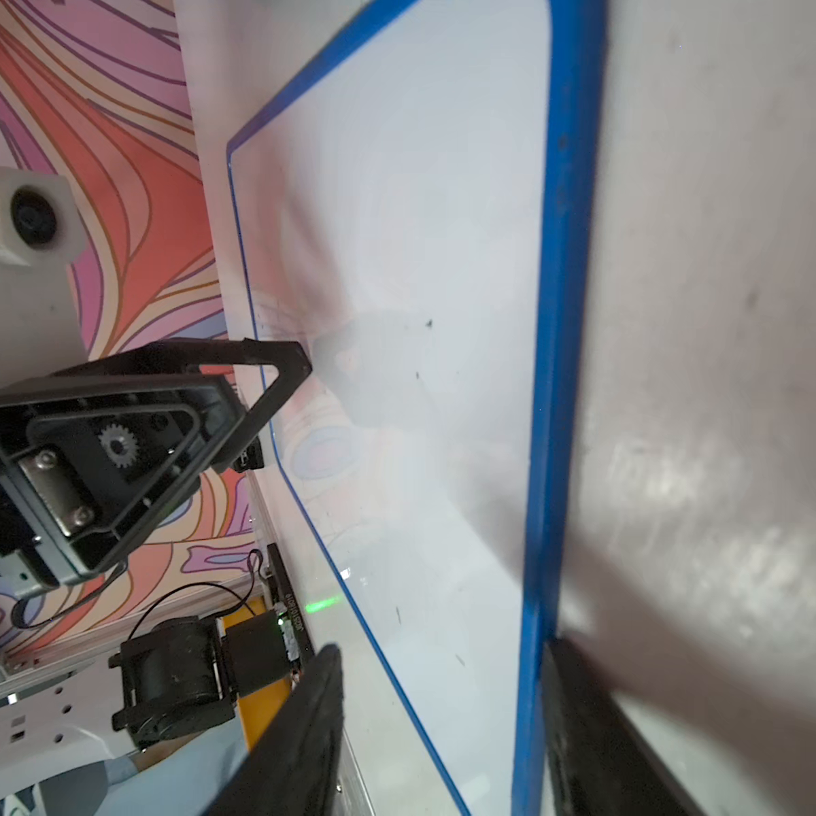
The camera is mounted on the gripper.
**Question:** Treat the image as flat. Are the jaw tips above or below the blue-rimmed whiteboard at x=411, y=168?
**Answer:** below

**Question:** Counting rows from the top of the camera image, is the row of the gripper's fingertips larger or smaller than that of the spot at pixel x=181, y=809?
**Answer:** smaller

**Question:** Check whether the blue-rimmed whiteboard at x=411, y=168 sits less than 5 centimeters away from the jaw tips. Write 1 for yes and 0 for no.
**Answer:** 0

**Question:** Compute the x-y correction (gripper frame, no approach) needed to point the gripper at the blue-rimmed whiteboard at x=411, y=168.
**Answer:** left by 0.9 centimeters / up by 8.7 centimeters

